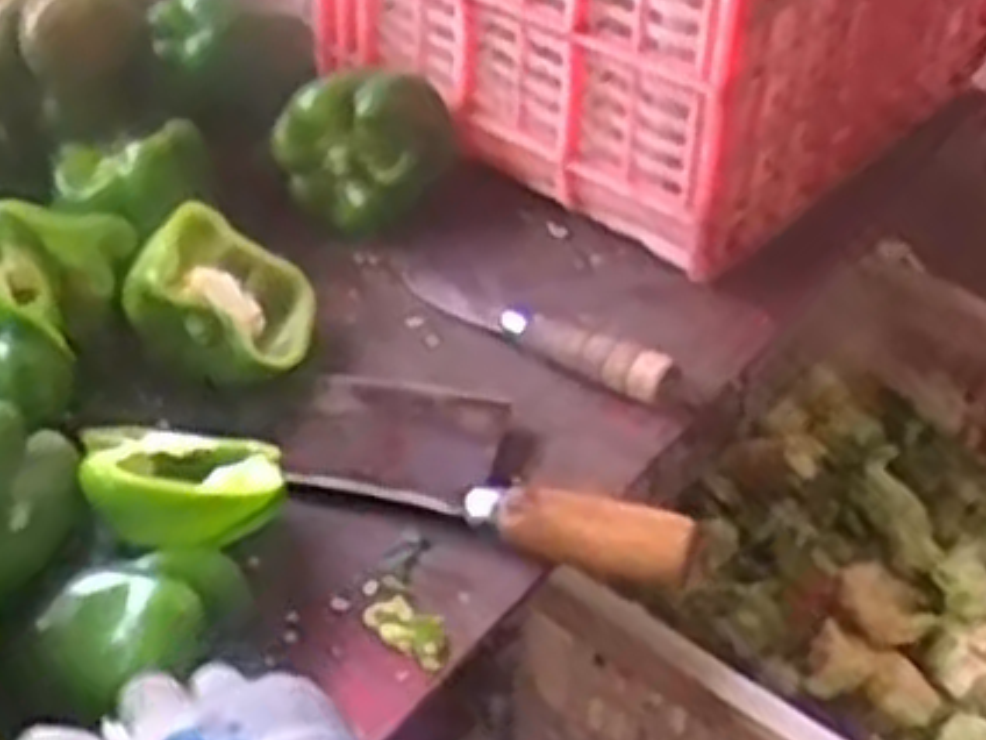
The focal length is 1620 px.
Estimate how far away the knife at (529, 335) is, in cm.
81.1
